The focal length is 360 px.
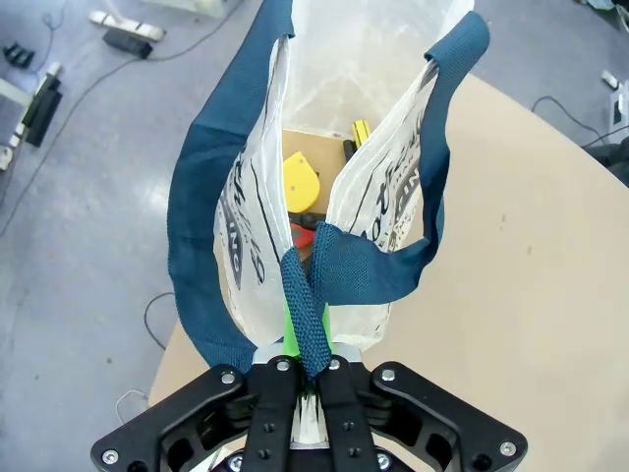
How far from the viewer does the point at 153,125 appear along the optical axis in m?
1.335

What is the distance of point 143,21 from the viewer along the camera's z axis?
136.3 cm

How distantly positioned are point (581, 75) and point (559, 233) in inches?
65.16

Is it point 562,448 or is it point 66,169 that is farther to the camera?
point 66,169

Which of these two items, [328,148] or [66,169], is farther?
[66,169]

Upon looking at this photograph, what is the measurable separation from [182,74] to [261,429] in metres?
1.576

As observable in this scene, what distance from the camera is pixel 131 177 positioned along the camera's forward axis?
52.18 inches

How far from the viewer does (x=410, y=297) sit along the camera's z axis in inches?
16.14

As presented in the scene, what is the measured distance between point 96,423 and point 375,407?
68.82 inches

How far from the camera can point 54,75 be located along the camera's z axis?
1355 millimetres

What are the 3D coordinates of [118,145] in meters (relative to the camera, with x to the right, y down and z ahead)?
(-0.844, -0.412, 1.334)

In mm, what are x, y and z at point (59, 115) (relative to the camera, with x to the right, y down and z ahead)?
(-1256, -617, 1354)

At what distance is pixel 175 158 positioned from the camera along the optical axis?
1326mm

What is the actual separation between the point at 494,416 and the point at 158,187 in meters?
1.345

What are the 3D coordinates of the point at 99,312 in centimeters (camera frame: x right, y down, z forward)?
(-91.1, 30.2, 130.0)

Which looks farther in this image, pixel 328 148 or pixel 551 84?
pixel 551 84

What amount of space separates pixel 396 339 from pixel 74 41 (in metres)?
2.068

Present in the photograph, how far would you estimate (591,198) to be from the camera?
0.414 metres

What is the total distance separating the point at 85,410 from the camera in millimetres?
1276

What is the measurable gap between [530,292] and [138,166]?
1.420 meters

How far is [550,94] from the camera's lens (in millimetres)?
1337
